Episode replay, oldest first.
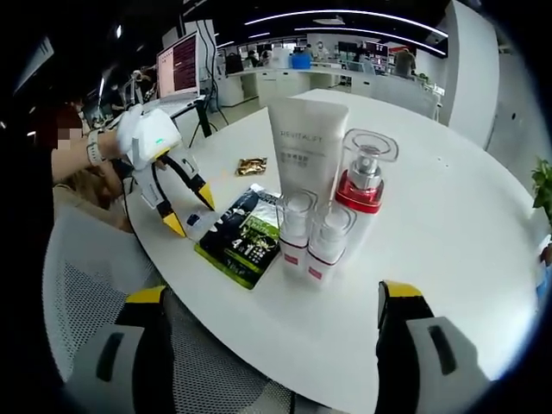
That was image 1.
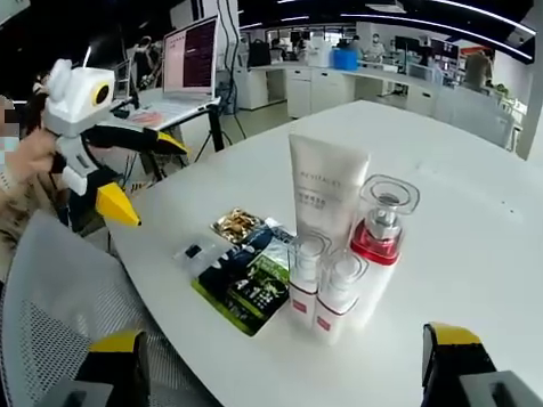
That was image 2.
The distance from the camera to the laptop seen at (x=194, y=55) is 557 millimetres.
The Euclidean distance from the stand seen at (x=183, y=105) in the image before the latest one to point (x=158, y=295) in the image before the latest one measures 538 millimetres.
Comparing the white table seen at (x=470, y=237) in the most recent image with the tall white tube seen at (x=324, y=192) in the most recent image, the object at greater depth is the white table.
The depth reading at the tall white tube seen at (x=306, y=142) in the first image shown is 122 millimetres.
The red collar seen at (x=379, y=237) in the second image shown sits 151 millimetres from the camera.
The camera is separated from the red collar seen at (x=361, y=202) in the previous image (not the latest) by 120 millimetres.
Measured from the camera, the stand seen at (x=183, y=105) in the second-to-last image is 431 millimetres away.
